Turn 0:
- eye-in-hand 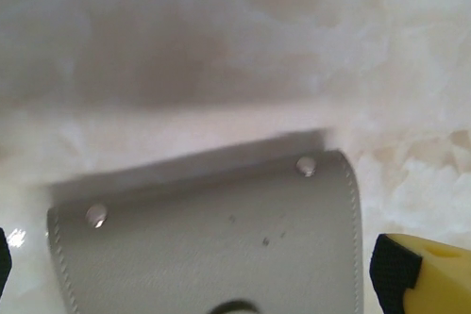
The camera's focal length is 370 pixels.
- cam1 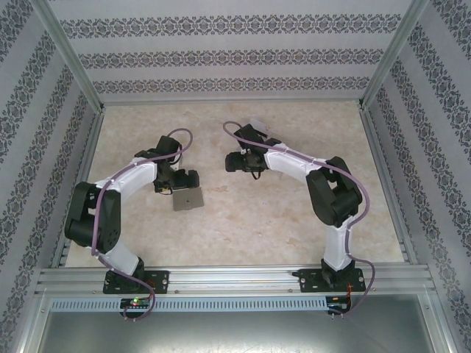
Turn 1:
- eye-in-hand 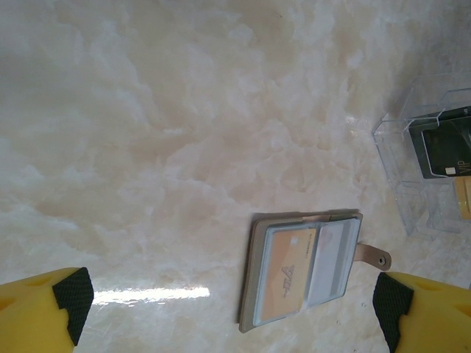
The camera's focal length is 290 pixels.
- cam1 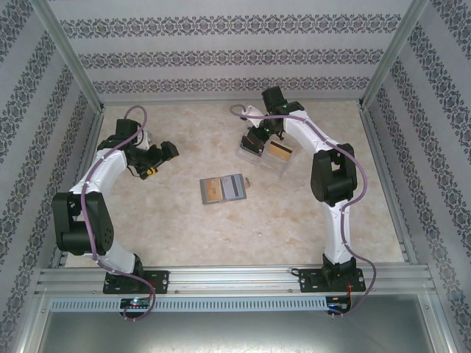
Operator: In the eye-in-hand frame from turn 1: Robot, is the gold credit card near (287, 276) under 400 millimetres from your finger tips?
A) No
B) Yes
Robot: B
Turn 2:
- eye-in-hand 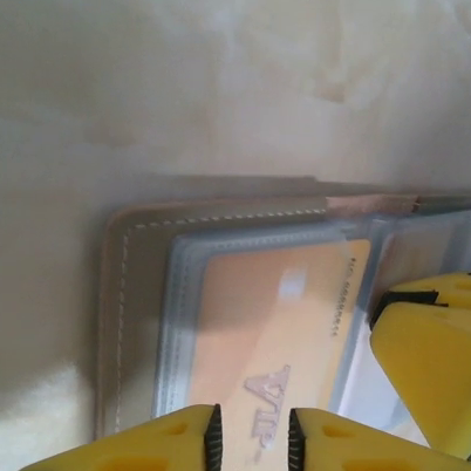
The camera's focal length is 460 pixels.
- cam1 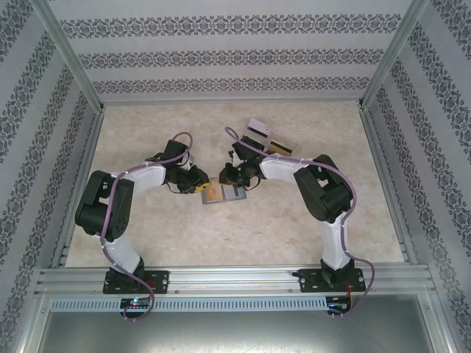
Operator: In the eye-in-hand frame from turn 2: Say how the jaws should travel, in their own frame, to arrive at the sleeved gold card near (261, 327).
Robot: Right 1 millimetre, then up 7 millimetres, then forward 26 millimetres.
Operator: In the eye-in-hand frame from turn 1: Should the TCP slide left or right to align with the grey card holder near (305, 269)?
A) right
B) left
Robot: A
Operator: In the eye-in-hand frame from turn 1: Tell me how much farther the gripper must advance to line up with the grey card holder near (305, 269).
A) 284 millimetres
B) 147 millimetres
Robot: B
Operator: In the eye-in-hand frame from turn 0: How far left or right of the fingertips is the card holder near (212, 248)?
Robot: Right 7 millimetres.
